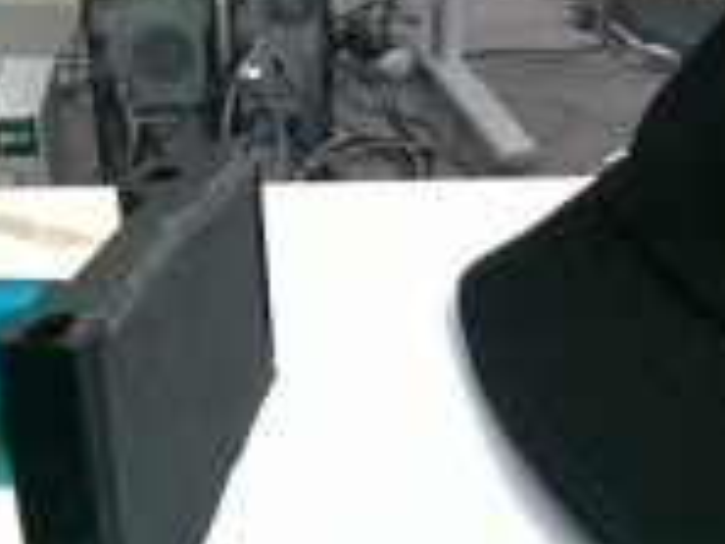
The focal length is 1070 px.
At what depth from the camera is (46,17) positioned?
7.576 feet

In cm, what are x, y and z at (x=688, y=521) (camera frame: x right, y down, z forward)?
(8.5, 6.5, 27.5)

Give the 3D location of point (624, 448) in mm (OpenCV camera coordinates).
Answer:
(73, 49, 293)

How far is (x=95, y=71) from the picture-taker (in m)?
1.515

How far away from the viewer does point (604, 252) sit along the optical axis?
1.074 feet

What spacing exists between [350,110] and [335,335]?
161.0cm

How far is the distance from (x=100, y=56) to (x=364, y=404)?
126.2 centimetres

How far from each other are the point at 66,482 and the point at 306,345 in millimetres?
292

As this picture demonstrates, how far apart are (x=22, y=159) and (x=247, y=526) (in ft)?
4.721

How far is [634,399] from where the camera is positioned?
298 mm

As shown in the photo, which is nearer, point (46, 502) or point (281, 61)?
point (46, 502)

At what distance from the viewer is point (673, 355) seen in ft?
0.977

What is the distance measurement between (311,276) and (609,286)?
12.3 centimetres

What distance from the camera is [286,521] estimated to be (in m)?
0.306

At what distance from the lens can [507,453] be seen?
32.3 centimetres

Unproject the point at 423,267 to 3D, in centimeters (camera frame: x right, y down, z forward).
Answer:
(2.4, -0.2, 40.6)

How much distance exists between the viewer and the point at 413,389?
347 mm

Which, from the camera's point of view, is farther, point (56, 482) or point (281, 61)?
point (281, 61)

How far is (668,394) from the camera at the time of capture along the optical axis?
293 millimetres

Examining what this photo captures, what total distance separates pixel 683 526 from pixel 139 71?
1350 mm
